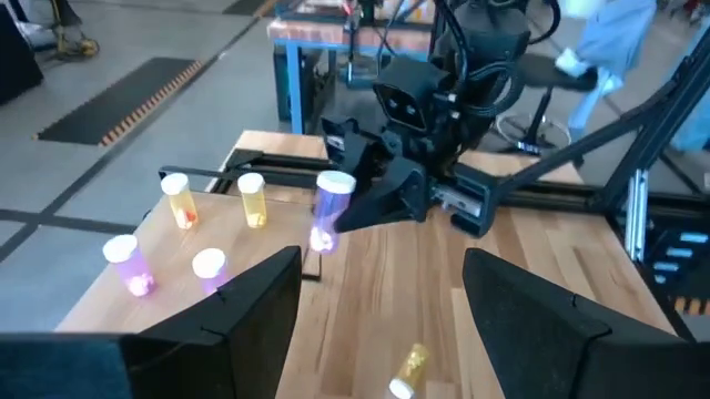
<question>In image terms, is the white cap at [336, 182] left of the end effector? Answer yes or no.</question>
<answer>Yes.</answer>
<question>What is the distance that the fingertips are from the yellow bottle at [250, 183]? I need it in millimetres. Roughly is fine.</question>
<answer>300</answer>
<question>How far past the fingertips, in the pointing direction, is the white cap at [336, 182]? I need it in millimetres. Roughly is fine.</question>
<answer>138</answer>
